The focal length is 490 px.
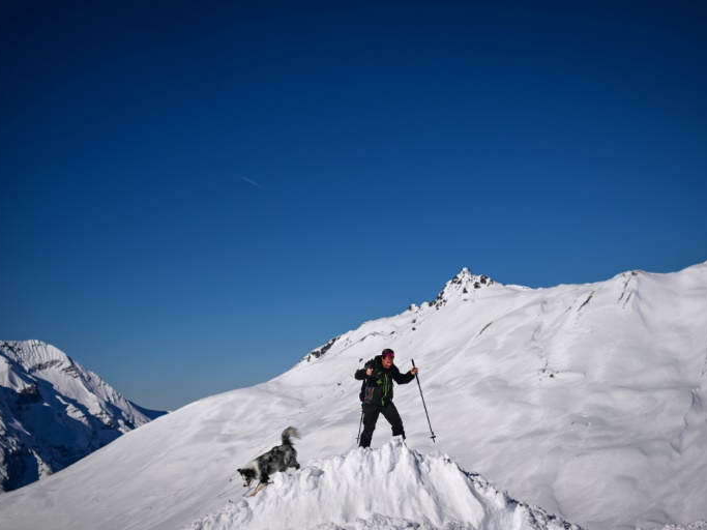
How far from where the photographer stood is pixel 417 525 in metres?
7.14

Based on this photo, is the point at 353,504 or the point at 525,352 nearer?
the point at 353,504

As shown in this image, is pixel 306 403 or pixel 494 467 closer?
pixel 494 467

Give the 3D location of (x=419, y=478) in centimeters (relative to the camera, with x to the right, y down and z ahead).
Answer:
(107, 345, 790)

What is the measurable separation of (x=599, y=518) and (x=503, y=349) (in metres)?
21.5

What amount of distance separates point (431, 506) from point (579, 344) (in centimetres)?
2646

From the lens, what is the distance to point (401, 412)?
118ft

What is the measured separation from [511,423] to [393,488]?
67.0 feet

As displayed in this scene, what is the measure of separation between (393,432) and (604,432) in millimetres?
15527

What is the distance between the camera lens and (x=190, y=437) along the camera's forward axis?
192ft

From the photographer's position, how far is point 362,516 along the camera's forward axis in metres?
7.40

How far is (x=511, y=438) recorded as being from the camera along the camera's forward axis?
2438cm

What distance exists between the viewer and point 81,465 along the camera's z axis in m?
67.2

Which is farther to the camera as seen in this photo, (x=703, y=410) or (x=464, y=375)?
(x=464, y=375)

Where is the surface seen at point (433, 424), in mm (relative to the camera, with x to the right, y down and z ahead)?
(5025, 10090, 30861)

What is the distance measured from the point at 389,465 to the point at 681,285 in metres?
30.5

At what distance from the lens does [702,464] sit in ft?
57.6

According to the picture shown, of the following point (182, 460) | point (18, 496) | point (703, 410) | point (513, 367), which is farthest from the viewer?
point (18, 496)

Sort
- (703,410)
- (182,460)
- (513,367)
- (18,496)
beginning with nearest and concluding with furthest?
(703,410) < (513,367) < (182,460) < (18,496)

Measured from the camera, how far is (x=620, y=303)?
3198cm

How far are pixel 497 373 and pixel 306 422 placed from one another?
20372 millimetres

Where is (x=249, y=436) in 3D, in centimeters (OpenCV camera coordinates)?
(-1144, 1903, 5484)

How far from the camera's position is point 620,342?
28742mm
